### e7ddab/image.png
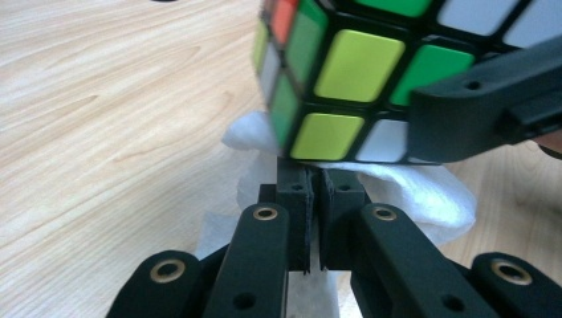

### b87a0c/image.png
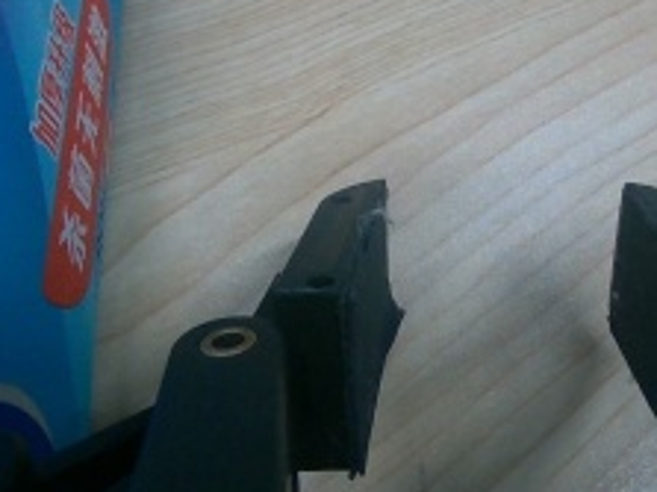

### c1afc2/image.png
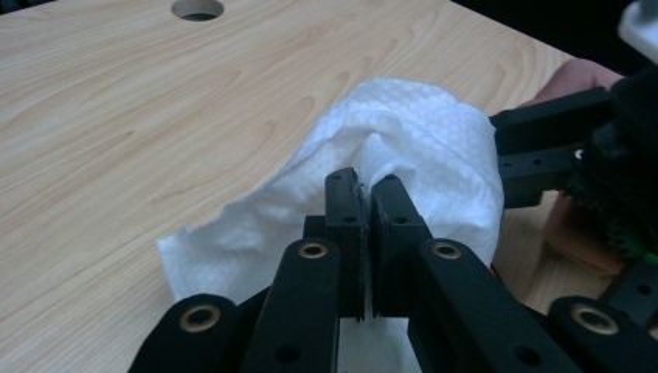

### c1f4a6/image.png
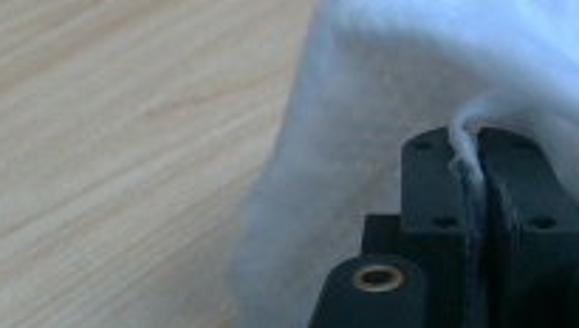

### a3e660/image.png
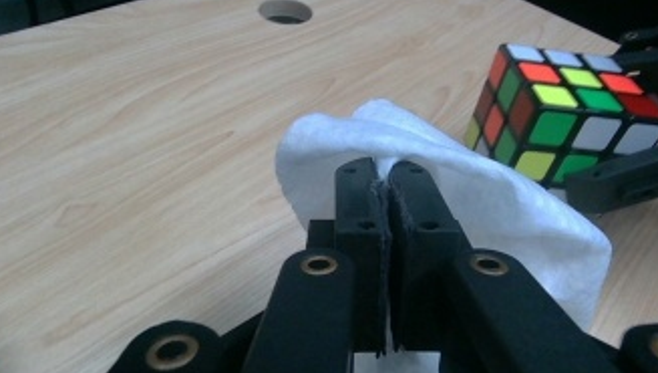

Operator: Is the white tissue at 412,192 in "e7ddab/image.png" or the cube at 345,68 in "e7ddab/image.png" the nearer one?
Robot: The cube is in front.
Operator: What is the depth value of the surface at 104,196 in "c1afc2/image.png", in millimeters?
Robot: Looks like 195 mm.
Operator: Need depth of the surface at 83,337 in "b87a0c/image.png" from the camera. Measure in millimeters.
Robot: 97 mm or so.
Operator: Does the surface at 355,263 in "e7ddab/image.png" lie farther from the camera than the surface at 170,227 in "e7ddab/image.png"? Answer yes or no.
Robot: No
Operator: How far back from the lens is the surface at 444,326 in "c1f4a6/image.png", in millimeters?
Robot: Maybe 77 mm.
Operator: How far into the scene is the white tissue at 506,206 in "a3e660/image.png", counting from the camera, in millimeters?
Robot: The depth is 107 mm.
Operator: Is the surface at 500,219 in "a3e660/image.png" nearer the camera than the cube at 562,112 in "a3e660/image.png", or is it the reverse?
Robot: Pretty sure it's the surface at 500,219 in "a3e660/image.png".
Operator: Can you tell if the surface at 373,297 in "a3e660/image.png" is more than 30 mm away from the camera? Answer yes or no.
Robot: Yes
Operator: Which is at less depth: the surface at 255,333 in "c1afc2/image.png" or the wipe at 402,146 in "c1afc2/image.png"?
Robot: Pretty sure it's the surface at 255,333 in "c1afc2/image.png".
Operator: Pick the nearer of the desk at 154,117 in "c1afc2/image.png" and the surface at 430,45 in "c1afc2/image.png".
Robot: The desk at 154,117 in "c1afc2/image.png" sits closer.
